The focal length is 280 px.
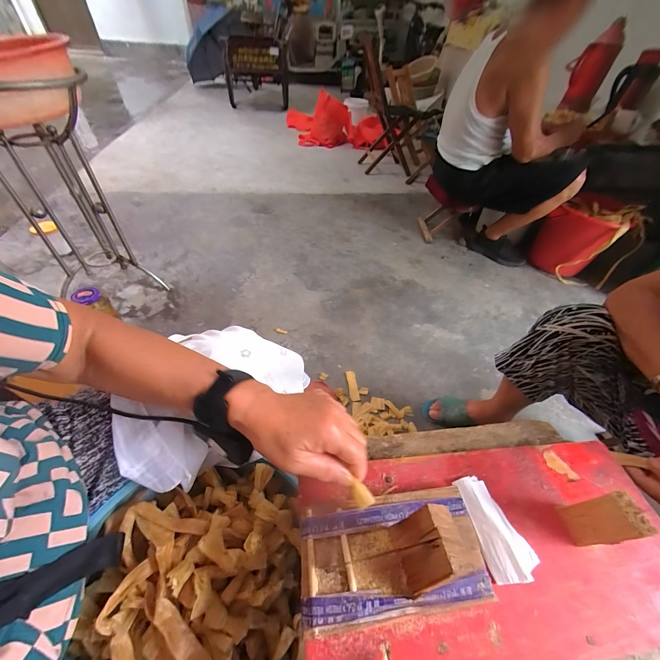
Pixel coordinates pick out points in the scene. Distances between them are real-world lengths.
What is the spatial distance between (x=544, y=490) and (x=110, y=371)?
0.47 m

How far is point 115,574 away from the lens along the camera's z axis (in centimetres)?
35.1

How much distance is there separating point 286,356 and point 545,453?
0.37 metres

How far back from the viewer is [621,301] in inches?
19.50

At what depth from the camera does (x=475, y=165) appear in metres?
1.25

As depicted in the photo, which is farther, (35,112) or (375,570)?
(35,112)

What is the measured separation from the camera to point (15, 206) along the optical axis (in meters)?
0.83

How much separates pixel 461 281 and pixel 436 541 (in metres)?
1.27

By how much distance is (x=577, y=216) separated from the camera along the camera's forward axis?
121.2 centimetres

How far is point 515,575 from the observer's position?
0.834ft

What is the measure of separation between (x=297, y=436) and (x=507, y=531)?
230 mm

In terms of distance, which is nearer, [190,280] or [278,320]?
[278,320]

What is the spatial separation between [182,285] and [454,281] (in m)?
1.19

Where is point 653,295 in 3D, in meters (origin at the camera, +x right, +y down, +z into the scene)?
(0.529, -0.056, 0.465)

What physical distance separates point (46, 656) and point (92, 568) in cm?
5.5

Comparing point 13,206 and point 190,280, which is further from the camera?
point 190,280

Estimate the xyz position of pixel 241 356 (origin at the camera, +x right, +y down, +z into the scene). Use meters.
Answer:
(-0.121, 0.036, 0.389)

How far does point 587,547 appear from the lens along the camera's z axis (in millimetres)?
281

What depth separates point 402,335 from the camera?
1054mm

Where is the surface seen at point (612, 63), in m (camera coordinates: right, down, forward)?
(1.542, -1.452, 1.552)

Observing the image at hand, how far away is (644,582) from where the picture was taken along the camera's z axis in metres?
0.27

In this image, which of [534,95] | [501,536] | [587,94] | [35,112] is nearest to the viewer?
[501,536]

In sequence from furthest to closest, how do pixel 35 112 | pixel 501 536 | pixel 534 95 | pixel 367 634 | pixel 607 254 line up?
1. pixel 607 254
2. pixel 534 95
3. pixel 35 112
4. pixel 501 536
5. pixel 367 634
